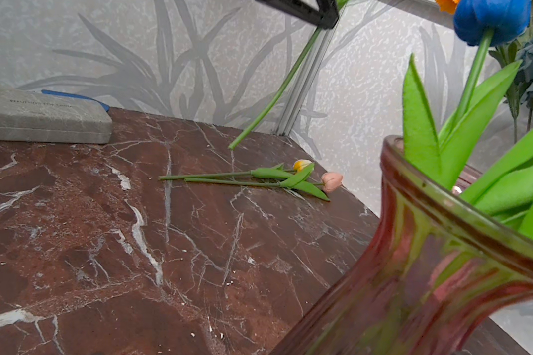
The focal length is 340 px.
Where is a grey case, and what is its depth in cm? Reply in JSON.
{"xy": [30, 120], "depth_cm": 40.1}
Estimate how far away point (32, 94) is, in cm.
43.8
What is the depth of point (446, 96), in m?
0.637
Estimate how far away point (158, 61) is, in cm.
67.8
